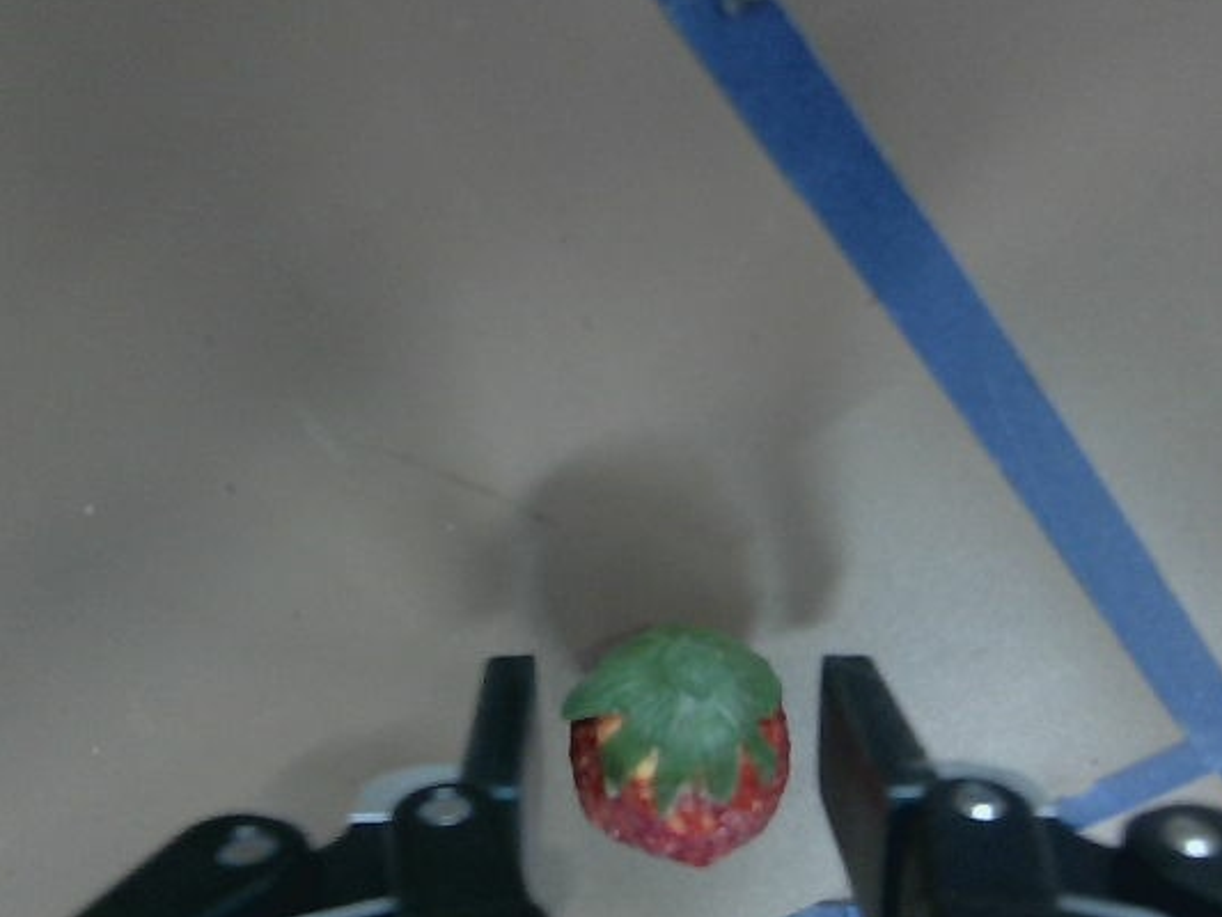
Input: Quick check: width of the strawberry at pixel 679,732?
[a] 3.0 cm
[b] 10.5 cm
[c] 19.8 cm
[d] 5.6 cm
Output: [a]
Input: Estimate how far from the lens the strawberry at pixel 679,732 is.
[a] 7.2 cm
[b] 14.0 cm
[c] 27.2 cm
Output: [b]
